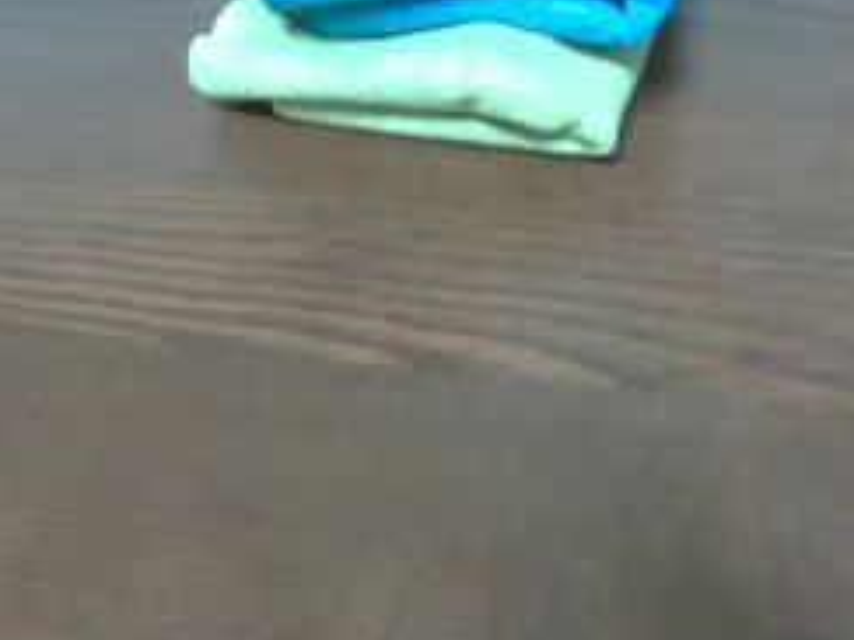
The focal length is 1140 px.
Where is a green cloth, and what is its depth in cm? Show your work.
Location: (474, 85)
Opposite edges: (190, 46), (624, 102)
Size in the image = √((624 - 190)² + (102 - 46)²) = 438 px
Actual size ≈ 16.4 cm
Distance = focal length × actual size / size in the image = 1140 × 16.4 / 438 = 42.7 cm
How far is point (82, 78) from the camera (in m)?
0.495
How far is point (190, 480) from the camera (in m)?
0.312
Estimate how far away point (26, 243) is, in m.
0.408
